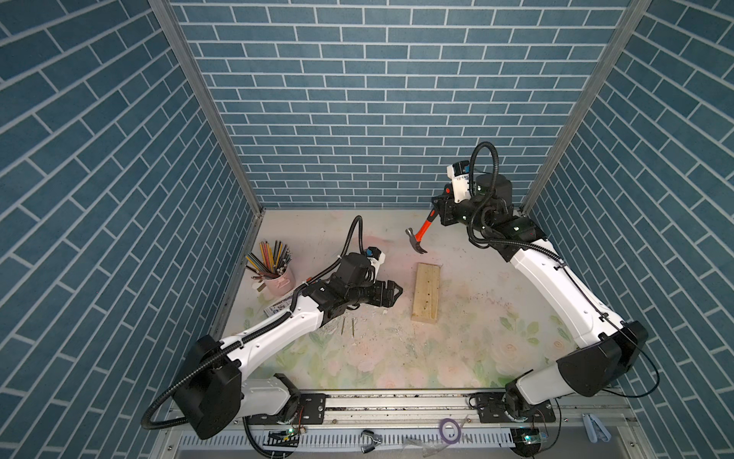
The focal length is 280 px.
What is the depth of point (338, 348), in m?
0.86
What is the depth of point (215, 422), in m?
0.41
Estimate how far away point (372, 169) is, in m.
1.11
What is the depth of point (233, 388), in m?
0.41
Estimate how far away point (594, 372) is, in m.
0.43
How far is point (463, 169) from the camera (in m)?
0.63
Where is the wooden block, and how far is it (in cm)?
(425, 308), 89.8 cm
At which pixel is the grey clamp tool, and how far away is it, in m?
(595, 430), 0.711 m
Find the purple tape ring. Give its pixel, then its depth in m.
(443, 421), 0.741 m
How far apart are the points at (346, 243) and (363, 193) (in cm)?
61.5
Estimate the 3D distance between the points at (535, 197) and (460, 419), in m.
0.92
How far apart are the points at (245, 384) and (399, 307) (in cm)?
52.6
